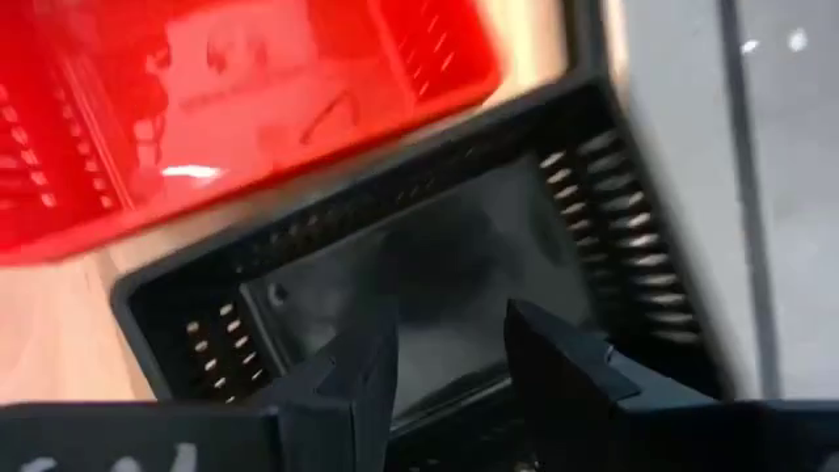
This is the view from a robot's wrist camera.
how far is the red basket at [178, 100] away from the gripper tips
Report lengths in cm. around 19.2 centimetres
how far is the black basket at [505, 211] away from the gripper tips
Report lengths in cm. around 14.0 centimetres
